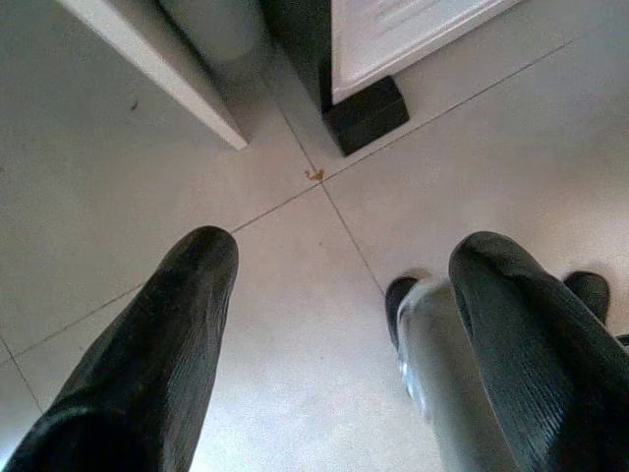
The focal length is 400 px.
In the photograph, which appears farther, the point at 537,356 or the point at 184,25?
the point at 184,25

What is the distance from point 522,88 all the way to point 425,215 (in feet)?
0.79

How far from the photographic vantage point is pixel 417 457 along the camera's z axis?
1.973 feet

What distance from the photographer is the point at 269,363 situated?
0.61m

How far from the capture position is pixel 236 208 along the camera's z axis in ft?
2.01

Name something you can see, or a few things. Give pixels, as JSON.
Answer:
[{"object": "tiled floor", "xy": [129, 217]}]

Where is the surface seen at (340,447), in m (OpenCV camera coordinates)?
(0.036, 0.323, 0.605)

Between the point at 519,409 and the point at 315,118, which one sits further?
the point at 315,118

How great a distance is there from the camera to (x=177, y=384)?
0.06 metres

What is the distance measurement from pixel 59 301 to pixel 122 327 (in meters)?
0.68

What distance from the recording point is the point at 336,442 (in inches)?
23.82

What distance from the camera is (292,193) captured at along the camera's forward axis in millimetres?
610

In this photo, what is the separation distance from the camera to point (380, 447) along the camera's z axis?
1.978 ft

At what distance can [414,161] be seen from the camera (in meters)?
0.60

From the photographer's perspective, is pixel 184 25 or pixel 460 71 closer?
pixel 184 25

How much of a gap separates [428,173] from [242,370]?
0.41 metres

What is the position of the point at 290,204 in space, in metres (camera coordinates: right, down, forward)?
(-0.040, -0.047, 0.611)

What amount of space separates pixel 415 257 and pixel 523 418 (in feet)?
1.79
